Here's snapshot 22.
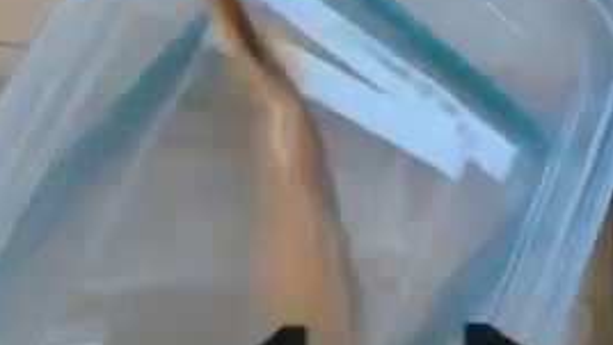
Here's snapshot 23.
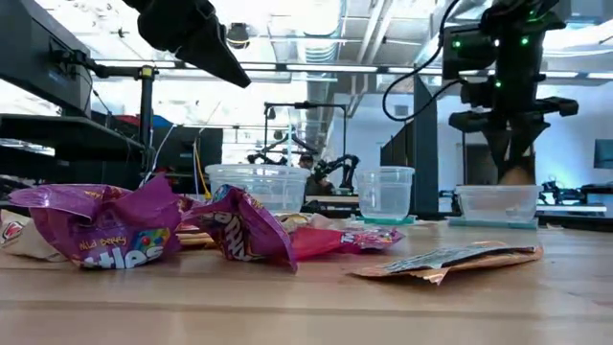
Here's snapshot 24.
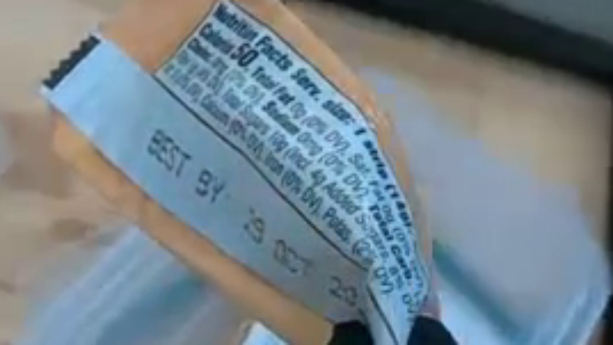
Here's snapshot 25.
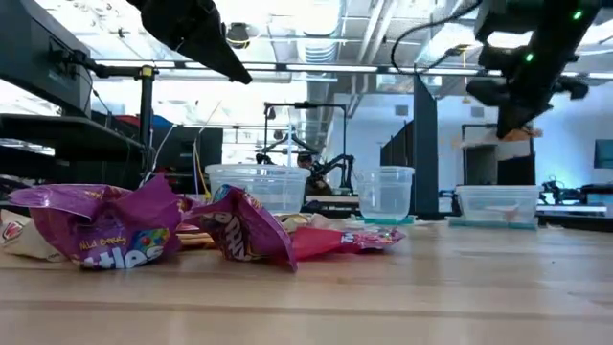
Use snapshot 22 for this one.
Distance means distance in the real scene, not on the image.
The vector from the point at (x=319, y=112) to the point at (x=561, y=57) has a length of 8.1 centimetres.
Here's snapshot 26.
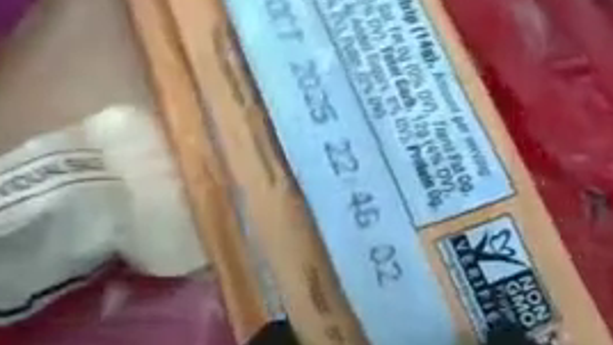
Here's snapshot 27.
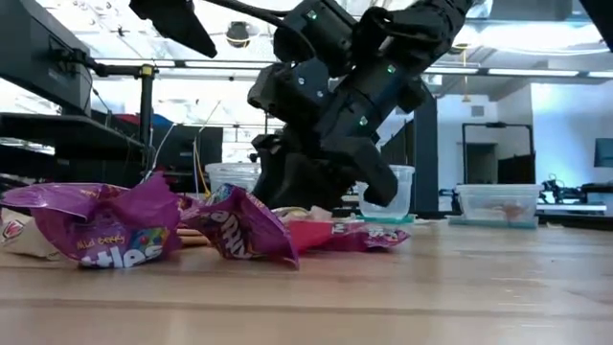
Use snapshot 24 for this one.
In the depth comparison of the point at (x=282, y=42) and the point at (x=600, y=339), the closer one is the point at (x=282, y=42).
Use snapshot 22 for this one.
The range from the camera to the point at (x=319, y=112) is 22.3 centimetres.
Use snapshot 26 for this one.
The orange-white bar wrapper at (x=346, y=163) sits 10.6 centimetres from the camera.
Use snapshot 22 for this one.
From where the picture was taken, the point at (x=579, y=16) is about 23.8 centimetres away.
